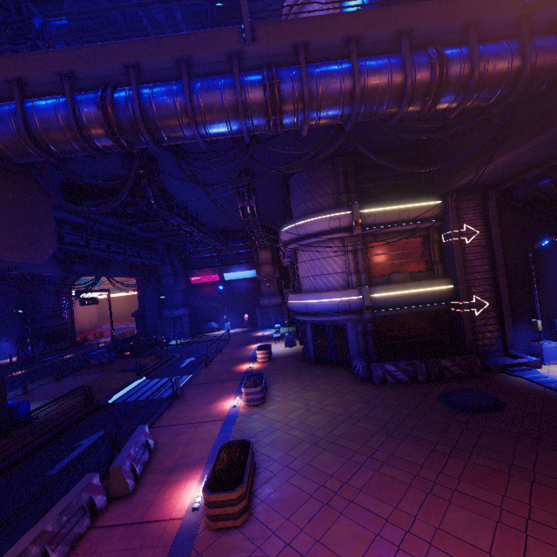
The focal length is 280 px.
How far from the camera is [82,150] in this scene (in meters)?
9.12

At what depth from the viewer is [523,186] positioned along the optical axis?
13.5m

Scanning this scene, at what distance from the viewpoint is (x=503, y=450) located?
25.9ft

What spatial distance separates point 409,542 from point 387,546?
0.44 m

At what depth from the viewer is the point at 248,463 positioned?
7.32 metres

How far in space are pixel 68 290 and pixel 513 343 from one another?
176 ft

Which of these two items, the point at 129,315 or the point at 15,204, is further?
the point at 129,315

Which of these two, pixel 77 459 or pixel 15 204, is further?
pixel 15 204

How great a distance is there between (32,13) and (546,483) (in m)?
83.2

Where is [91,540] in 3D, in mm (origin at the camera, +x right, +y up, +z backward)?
(-4365, -6115, -6512)

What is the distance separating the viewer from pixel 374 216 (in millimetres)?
15367

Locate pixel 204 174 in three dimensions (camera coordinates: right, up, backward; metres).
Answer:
(-4.53, 6.41, -17.17)

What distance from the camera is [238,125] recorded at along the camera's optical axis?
8852 millimetres

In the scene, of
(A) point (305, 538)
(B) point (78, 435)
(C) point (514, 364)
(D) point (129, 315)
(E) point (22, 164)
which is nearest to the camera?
(A) point (305, 538)

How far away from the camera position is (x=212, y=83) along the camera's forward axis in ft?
27.4

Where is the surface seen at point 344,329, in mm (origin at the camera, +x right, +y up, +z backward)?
(3970, -3076, -16828)

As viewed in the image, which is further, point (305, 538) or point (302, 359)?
point (302, 359)

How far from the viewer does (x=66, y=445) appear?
457 inches

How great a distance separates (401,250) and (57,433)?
64.7 feet

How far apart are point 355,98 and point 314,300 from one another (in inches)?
409

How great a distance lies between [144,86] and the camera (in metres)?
8.49

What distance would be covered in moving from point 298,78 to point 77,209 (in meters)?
8.72

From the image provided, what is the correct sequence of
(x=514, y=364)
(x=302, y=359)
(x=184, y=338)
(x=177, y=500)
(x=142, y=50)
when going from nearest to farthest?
(x=177, y=500)
(x=142, y=50)
(x=514, y=364)
(x=302, y=359)
(x=184, y=338)
